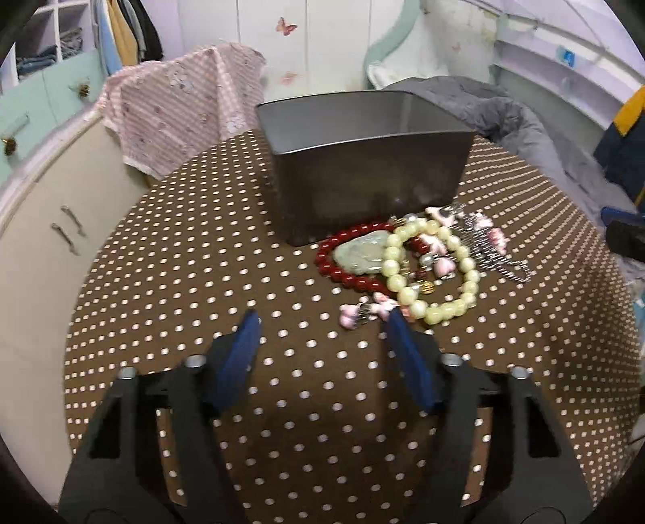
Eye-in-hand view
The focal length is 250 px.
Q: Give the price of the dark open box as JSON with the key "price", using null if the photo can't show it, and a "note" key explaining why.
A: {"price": null, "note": "The photo can't show what the box cost."}
Q: Tell me the distance from the viewpoint to the dark metal box at pixel (x=363, y=161). Roughly is fine.
A: 13 cm
Q: Check: the round dotted table at pixel (x=202, y=282) nearer than 30 cm to camera? Answer yes or no.
A: Yes
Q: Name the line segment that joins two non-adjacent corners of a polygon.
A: A diagonal
Q: Calculate the distance from the round dotted table at pixel (x=202, y=282) to the jade pendant at pixel (x=359, y=254). Roughly is fine.
A: 10 cm
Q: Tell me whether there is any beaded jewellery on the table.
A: Yes, there is.
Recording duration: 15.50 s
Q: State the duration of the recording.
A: The recording lasts 15.50 s.
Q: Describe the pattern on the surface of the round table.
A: It is brown with rows of small white dots.
